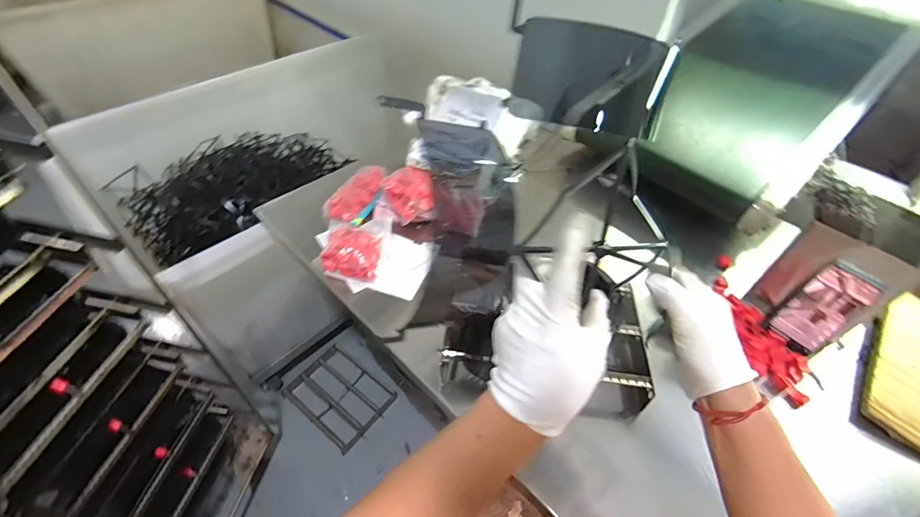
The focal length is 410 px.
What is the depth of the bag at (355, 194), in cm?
89.1
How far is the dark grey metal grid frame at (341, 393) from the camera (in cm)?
143.3
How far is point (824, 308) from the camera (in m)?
0.672
